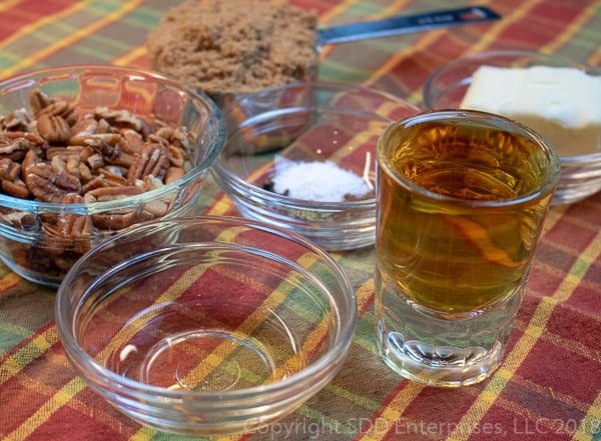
Of the small glass bowl of salt at pixel [309, 158] and the pecan half at pixel [50, 182], the camera is closer to the pecan half.
Lengthwise, the shot glass comes in at around 8.1 cm.
A grasp on the glass bowl at pixel [206, 324] requires a jaw opening of about 9.3 cm.
Measured across, the small glass bowl of salt at pixel [309, 158] comes to 8.1 cm.
A gripper closing on the shot glass needs an opening of about 4.7 cm.
Looking at the glass bowl at pixel [206, 324] and the shot glass, the camera sits closer to the shot glass.
